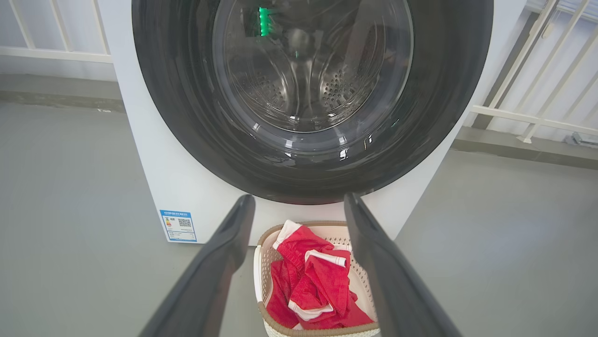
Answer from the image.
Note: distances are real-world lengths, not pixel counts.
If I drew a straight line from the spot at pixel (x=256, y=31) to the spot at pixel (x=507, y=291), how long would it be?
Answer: roughly 95.4 centimetres
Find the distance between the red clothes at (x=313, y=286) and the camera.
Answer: roughly 45.6 centimetres
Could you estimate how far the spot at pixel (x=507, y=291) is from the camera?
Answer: roughly 65.3 centimetres
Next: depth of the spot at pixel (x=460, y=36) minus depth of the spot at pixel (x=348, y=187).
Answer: roughly -14.2 centimetres
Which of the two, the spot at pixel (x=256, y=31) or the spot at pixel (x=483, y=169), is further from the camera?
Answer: the spot at pixel (x=483, y=169)
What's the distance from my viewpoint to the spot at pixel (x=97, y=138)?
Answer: roughly 80.4 centimetres
